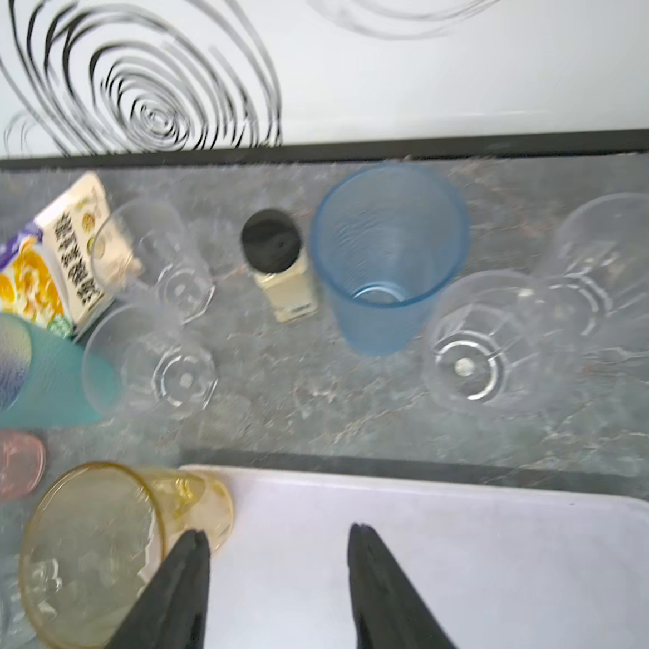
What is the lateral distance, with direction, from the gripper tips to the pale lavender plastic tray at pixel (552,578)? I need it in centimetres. Laterally, the pale lavender plastic tray at pixel (552,578) lies away from the gripper tips by 19.0 centimetres right.
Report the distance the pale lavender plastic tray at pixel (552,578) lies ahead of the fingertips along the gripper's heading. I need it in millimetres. Looking down the gripper's axis, the fingertips are behind the pale lavender plastic tray at pixel (552,578) by 92 millimetres.
